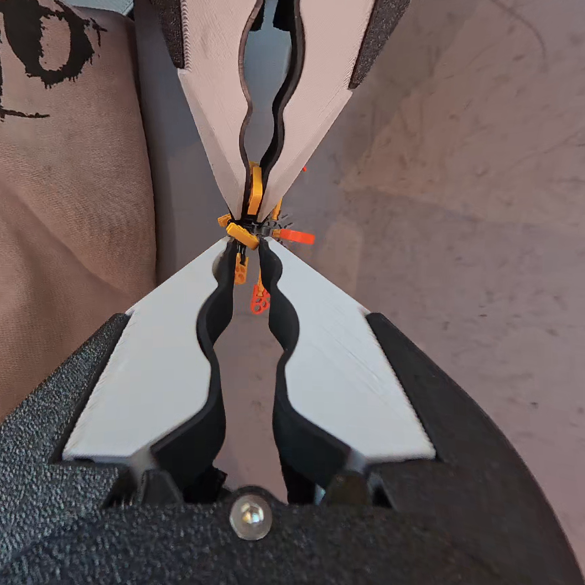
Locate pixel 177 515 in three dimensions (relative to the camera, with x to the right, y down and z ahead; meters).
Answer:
(-0.017, 0.031, 0.051)

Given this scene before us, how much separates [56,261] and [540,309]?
26.7 centimetres

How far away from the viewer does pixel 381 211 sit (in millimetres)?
187

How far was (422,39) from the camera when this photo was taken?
6.52 inches

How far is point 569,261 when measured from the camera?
0.153 metres

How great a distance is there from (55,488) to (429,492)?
0.060m

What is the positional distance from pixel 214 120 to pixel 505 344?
0.489ft

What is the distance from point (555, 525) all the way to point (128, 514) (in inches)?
2.48

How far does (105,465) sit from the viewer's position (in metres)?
0.060

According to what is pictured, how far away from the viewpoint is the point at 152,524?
0.050 meters

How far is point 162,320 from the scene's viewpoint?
91 mm

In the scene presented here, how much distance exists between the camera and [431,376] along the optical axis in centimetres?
8.4

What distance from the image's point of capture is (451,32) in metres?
0.160

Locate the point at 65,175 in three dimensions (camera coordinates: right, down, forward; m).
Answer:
(-0.143, -0.073, 0.211)

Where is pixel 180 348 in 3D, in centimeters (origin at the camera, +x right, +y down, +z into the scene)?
(-2.7, 1.3, 8.3)

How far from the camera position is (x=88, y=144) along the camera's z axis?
8.92 inches
